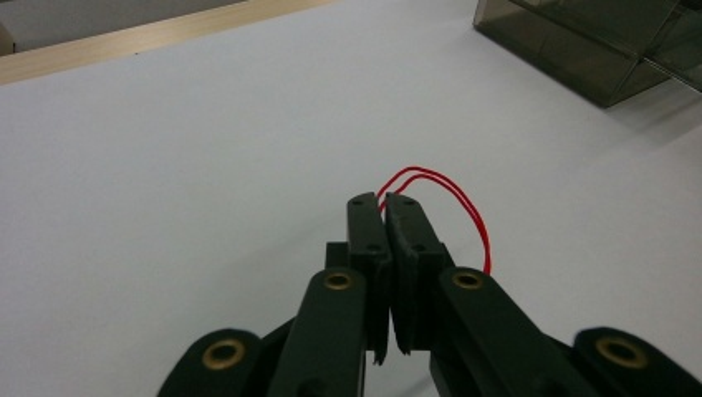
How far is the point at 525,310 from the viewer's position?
16.0 centimetres

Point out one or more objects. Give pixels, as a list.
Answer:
- smoky clear plastic drawer box (596,42)

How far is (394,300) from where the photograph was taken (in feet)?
0.28

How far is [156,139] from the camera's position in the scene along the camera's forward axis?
0.23 metres

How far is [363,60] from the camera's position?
11.26 inches

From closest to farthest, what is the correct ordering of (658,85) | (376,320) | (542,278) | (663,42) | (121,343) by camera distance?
1. (376,320)
2. (121,343)
3. (542,278)
4. (663,42)
5. (658,85)

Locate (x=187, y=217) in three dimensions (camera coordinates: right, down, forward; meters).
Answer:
(-0.087, 0.010, 0.190)

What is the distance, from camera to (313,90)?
0.855 ft

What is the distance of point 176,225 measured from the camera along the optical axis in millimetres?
187

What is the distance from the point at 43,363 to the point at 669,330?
26.3 cm

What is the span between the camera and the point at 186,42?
30.2 cm

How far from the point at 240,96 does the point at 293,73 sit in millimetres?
45

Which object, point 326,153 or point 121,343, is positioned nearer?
point 121,343

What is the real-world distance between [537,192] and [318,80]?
169 millimetres

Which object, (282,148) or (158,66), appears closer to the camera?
(282,148)

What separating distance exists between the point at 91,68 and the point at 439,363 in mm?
328

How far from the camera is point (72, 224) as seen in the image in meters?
0.19

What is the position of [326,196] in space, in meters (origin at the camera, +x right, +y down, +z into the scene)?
(-0.013, -0.001, 0.200)
